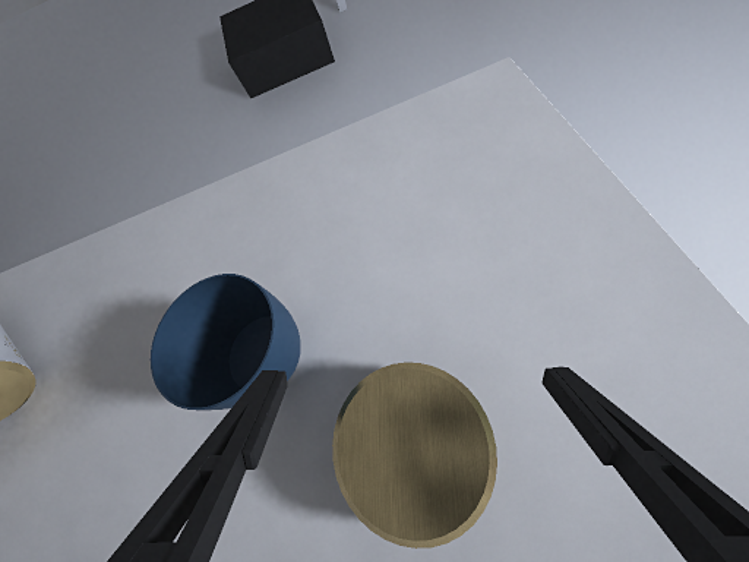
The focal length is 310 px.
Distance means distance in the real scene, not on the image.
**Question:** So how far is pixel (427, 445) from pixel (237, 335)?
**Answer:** around 158mm

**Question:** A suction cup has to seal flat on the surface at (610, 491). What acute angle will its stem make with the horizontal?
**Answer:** around 90 deg

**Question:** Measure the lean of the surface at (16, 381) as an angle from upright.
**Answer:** around 1 deg

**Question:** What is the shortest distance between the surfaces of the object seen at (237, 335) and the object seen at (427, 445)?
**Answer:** around 41mm

